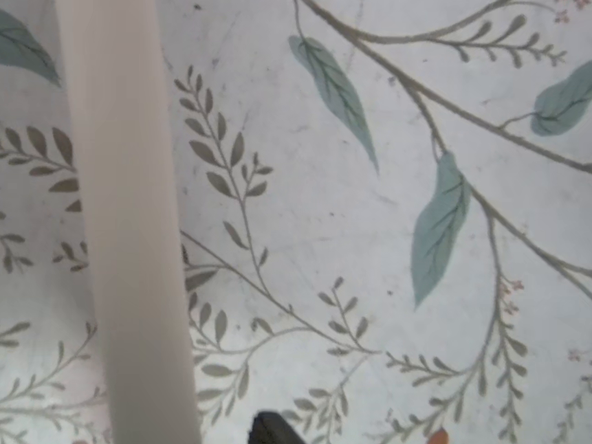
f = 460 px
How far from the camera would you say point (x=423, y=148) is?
0.147 m
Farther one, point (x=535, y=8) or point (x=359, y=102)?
point (x=535, y=8)
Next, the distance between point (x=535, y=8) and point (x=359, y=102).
0.058 m
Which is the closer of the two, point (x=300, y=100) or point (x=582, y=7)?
point (x=300, y=100)
